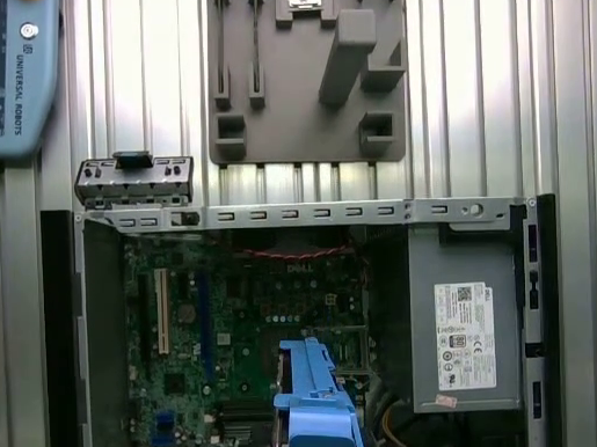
Q: How far should the jaws open to grab the grey power-supply box near 464,334?
A: 7.8 centimeters
Q: How long would the grey power-supply box near 464,334 be if I held it up to a ruler?
A: 12.0 centimeters
